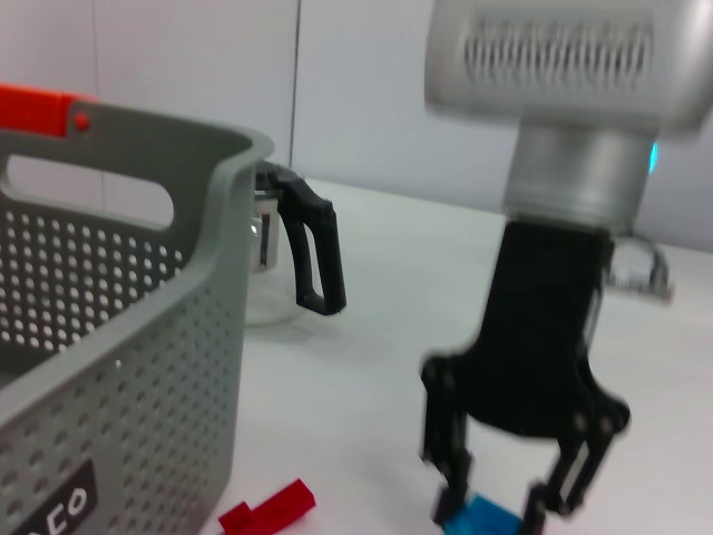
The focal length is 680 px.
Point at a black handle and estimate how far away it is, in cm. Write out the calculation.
Location: (301, 262)
Opposite edges: (293, 171), (331, 315)
Apparent size = √((331 - 293)² + (315 - 171)²) = 149 px
True size ≈ 11.5 cm
Distance = focal length · true size / apparent size = 680 · 11.5 / 149 = 52.5 cm
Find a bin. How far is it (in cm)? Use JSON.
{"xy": [111, 333], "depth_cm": 21.5}
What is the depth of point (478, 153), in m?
0.868
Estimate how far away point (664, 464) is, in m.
0.438
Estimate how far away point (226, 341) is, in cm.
31.9
